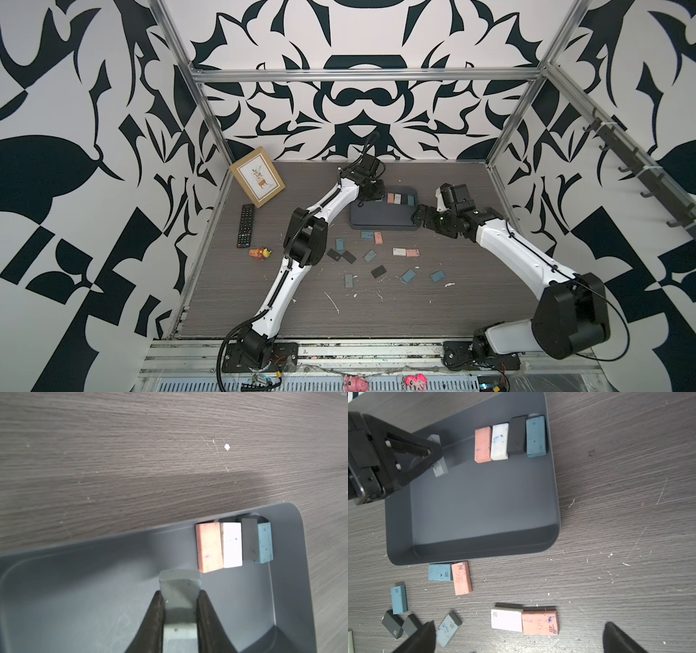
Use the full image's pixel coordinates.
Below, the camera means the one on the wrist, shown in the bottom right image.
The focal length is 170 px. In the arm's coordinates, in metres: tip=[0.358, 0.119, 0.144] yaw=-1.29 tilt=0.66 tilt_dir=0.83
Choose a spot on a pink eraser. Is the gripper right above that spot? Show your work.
Pink eraser: pixel (483, 444)
Spot straight below the gripper: (563, 584)
Gap right in the picture ~ -0.110 m
Gap up in the picture ~ 0.182 m
Picture right, in the arm's axes = (cos(yaw), sin(yaw)) = (cos(-1.29), sin(-1.29)) = (0.277, -0.961)
Picture up, in the arm's axes = (-sin(yaw), cos(yaw)) = (0.961, 0.277)
Move = gap right * picture right + gap up * picture up = -0.110 * (0.277, -0.961) + 0.182 * (0.961, 0.277) = (0.144, 0.156) m
Target = tip + move = (0.358, 0.119) + (0.144, 0.156) = (0.502, 0.275) m
Length of the move = sqrt(0.144**2 + 0.156**2) = 0.212 m
Lined up (within 0.02 m)? 0.212 >= 0.02, so no
